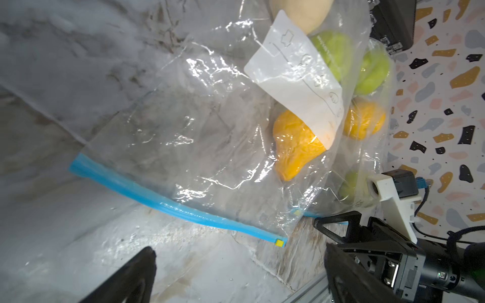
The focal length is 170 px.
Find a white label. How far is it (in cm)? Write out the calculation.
Position in the image: (296, 78)
Endpoints: (282, 104), (323, 60)
Span in pixels = sqrt((323 - 282)**2 + (104 - 60)**2) = 60 px
Real span ~ 5.5 cm
Distance from the camera = focal length * real span / span in pixels = 170 * 5.5 / 60 = 15.6 cm
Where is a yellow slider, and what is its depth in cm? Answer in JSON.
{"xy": [280, 243], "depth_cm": 25.2}
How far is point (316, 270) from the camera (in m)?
0.335
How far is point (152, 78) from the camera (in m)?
0.141
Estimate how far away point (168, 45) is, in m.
0.147
